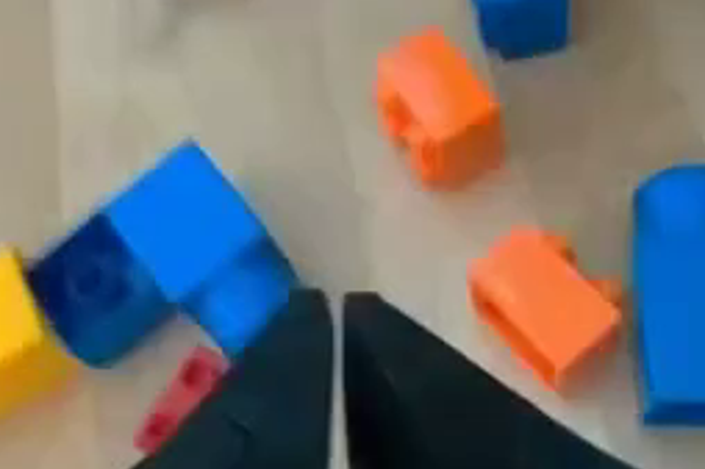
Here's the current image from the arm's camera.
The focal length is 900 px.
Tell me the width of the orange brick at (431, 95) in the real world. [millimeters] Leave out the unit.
27
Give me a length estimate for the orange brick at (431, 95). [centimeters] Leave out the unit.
4.3
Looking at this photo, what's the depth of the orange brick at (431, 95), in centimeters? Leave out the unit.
23.7
